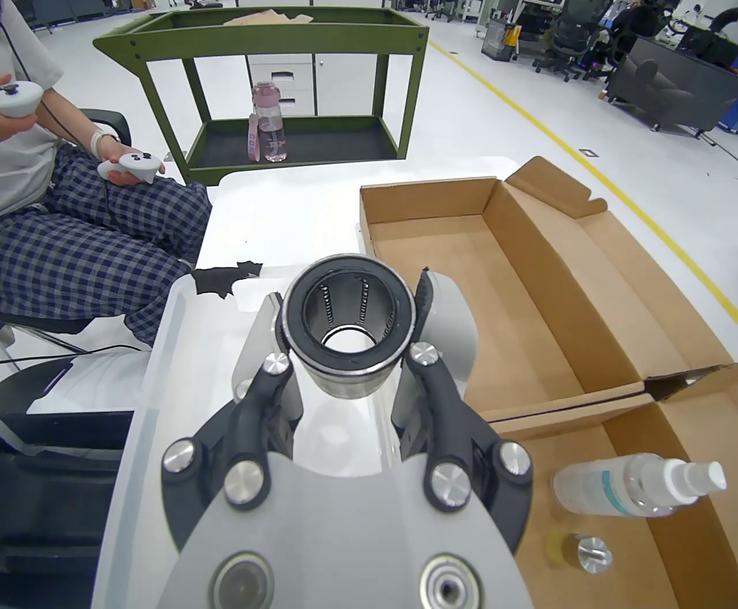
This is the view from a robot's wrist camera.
Give me the depth of the surface at [190, 343]. About 30.7 cm
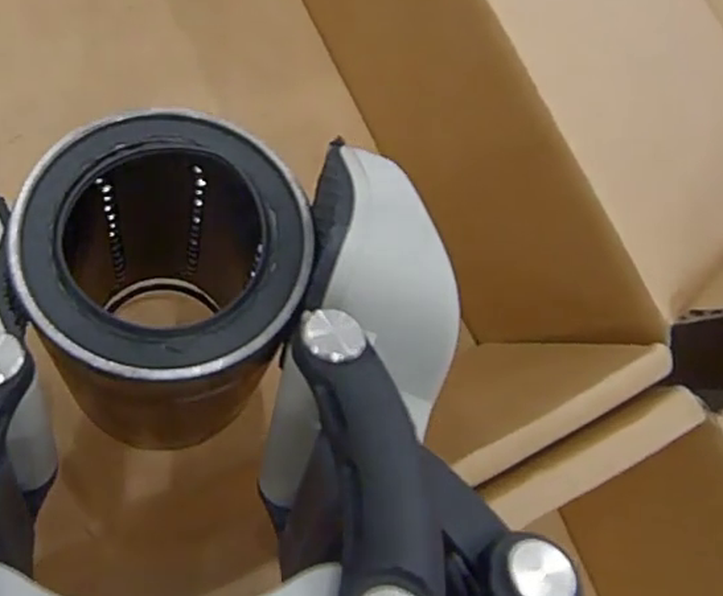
Give me the depth of the surface at [439, 186]. About 19.9 cm
